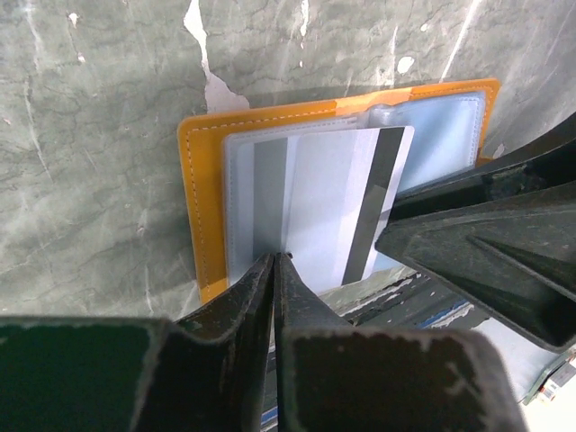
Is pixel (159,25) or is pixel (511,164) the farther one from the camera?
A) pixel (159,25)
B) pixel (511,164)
B)

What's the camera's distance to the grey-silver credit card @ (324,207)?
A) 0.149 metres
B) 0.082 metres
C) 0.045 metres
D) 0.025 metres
A)

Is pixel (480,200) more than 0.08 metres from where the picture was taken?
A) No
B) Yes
B)

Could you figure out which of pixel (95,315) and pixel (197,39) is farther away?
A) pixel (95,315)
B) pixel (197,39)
A)

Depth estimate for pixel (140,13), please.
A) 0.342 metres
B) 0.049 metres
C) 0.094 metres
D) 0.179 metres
C)

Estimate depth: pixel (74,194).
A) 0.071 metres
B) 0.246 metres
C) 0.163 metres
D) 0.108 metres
D)

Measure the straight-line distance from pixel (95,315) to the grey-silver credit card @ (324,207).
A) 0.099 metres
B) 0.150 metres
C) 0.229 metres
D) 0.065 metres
A)

